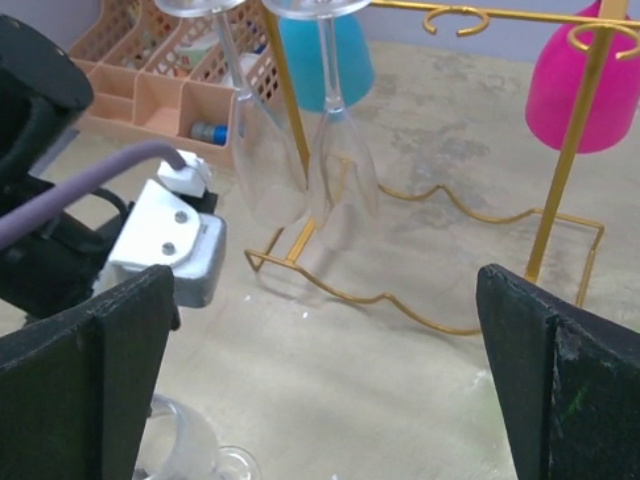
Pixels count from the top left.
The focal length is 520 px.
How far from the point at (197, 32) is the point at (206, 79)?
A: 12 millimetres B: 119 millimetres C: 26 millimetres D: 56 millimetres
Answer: B
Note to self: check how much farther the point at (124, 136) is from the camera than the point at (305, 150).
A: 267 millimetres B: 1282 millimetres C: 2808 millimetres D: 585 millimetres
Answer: A
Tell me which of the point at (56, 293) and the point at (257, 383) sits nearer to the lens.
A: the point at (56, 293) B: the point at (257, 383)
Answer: A
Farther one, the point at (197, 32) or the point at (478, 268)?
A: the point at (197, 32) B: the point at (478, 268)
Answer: A
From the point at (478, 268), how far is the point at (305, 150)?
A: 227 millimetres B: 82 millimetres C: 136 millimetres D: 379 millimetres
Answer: A
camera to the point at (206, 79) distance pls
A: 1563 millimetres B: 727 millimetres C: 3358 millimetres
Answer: B
